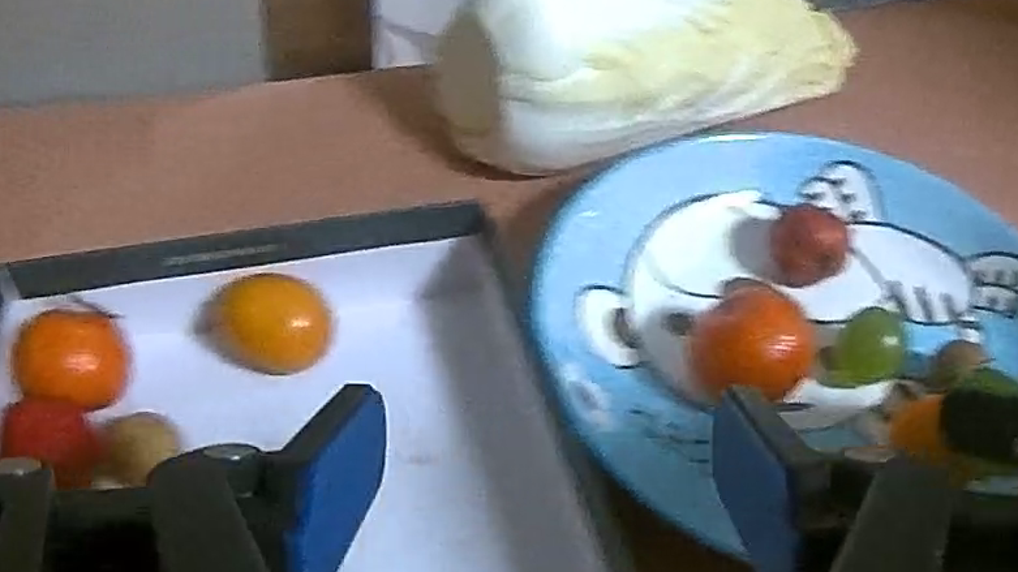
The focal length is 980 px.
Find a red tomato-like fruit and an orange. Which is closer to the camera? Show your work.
Red tomato-like fruit: at (810, 241), depth ~ 34.3 cm
Orange: at (274, 325), depth ~ 29.2 cm
Comparison: 29.2 < 34.3
Closer to the camera: orange
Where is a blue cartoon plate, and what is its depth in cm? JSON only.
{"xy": [651, 241], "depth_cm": 35.8}
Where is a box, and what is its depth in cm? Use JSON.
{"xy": [484, 559], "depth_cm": 26.1}
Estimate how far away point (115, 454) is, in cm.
25.6
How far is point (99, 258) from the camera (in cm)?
28.8
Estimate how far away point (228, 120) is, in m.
0.410
